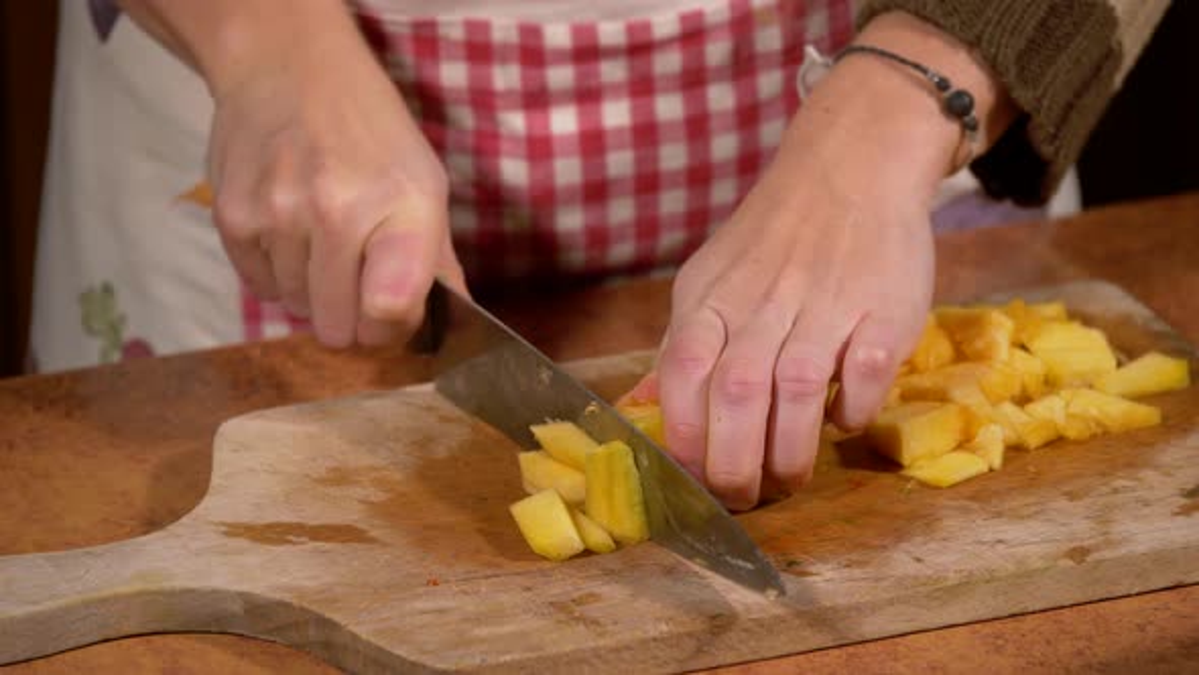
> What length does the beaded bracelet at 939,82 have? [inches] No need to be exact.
About 3 in.
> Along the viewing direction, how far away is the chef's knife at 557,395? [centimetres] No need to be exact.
About 107 cm.
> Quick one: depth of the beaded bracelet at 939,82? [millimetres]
About 1125 mm.
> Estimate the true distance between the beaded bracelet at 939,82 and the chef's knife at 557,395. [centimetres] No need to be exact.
About 21 cm.
